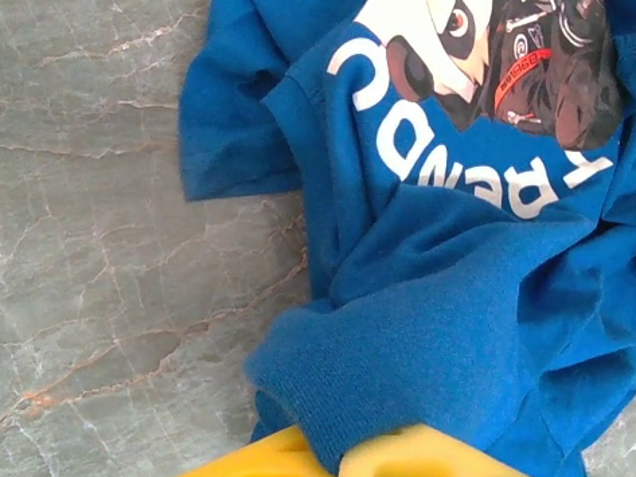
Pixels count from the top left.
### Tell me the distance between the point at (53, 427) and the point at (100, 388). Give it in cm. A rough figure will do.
2

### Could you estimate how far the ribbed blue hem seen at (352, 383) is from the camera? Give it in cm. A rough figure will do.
9

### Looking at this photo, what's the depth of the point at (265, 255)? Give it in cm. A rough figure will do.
24

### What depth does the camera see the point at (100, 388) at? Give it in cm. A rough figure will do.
21

